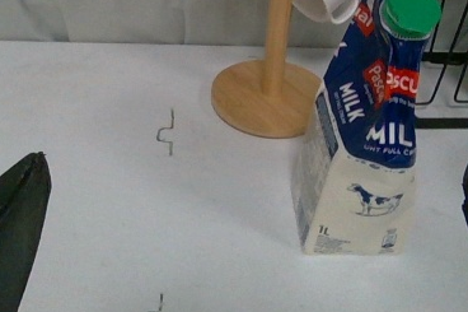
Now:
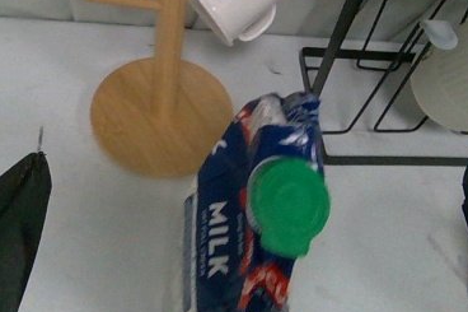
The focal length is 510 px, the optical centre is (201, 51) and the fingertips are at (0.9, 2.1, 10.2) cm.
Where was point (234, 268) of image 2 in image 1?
[369, 110]
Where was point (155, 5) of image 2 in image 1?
out of view
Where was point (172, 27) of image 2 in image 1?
out of view
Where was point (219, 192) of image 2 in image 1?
[346, 78]
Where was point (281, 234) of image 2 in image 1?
[415, 19]
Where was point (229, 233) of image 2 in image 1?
[359, 97]
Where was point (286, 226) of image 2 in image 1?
[418, 14]
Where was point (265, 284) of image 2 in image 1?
[399, 89]
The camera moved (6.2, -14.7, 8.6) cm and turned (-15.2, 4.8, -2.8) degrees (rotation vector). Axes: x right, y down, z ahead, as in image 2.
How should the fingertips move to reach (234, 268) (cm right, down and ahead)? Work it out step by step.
In image 1: (369, 110)
Lens distortion: small
Corrected for the turn = (369, 110) rotated by (15.2, -4.8, 2.8) degrees = (323, -19)
Parallax in y = -19 - 268 = -287 px
Pixels from centre = -19 - 51 = -70 px
Depth = (focal length × move down - pixels from centre × move ahead) / parallax = (510 × (-14.7) - (-70) × 8.6) / (-287) = (-7497 - (-602)) / (-287) = -6895 / (-287) = 24.0 cm
Right of the camera = (x - centre x) × depth / focal length = (234 - 201) × 24.0 / 510 = 1.6 cm
Down from the camera = (y - centre y) × depth / focal length = (268 - 51) × 24.0 / 510 = 10.2 cm
From the fingertips = (right, down, depth) - fingertips = (1.6, 10.2, 24.0) - (0.9, 2.1, 10.2) = (0.7, 8.1, 13.8) cm
Between the fingers? no
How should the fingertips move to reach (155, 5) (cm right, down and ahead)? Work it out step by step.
In image 1: out of view, so can't triangulate
Estimated depth ≈ 33.5 cm
Right of the camera = (x - centre x) × depth / focal length = (155 - 201) × 33.5 / 510 = -3.0 cm
Down from the camera = (y - centre y) × depth / focal length = (5 - 51) × 33.5 / 510 = -3.0 cm
From the fingertips = (right, down, depth) - fingertips = (-3.0, -3.0, 33.5) - (0.9, 2.1, 10.2) = (-3.9, -5.1, 23.3) cm
Between the fingers? no
